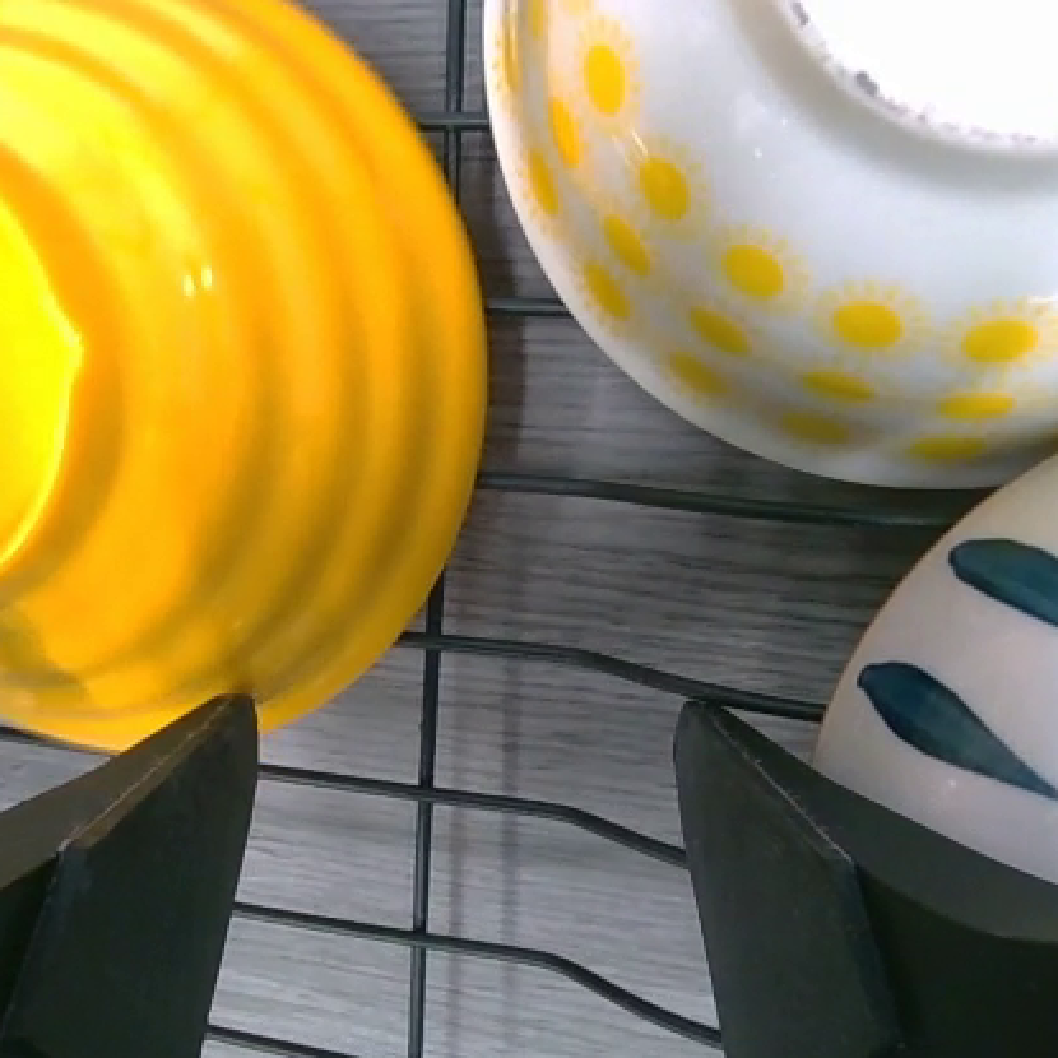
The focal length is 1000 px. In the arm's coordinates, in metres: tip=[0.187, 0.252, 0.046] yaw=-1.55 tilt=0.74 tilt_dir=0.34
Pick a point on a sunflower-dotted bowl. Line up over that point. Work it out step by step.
Sunflower-dotted bowl: pixel (885, 230)
Spot straight below the gripper: (517, 678)
Gap right in the image ≈ 0.052 m
Gap up in the image ≈ 0.065 m
Image right, in the arm's axes = (cos(yaw), sin(yaw)) = (cos(-1.55), sin(-1.55)) = (0.021, -1.000)
Image up, in the arm's axes = (-sin(yaw), cos(yaw)) = (1.000, 0.021)
Move = gap right × image right + gap up × image up = 0.052 × (0.021, -1.000) + 0.065 × (1.000, 0.021) = (0.066, -0.051) m
Goal = tip + move = (0.187, 0.252) + (0.066, -0.051) = (0.253, 0.201) m
Length of the move = √(0.066² + (-0.051)²) = 0.083 m
Lined up before the move (within 0.02 m)? 0.083 ≥ 0.02, so no
